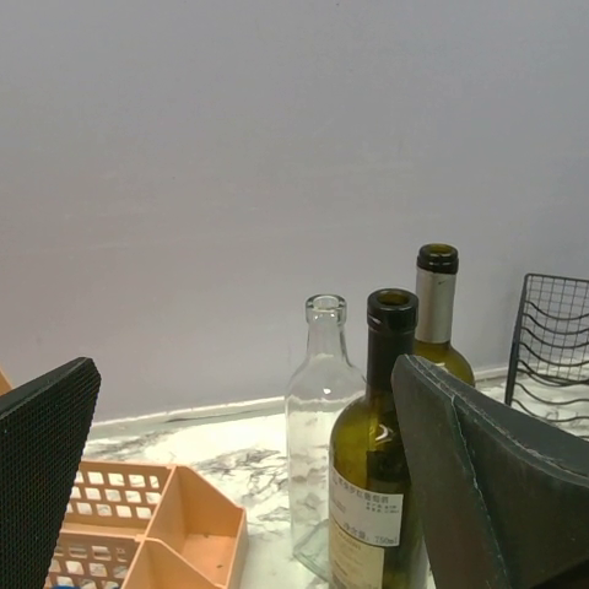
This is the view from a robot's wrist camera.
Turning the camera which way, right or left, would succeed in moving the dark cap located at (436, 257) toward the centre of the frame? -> right
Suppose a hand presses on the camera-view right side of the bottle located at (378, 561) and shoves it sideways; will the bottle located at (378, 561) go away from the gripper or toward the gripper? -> toward the gripper
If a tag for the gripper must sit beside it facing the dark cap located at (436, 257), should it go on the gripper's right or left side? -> right
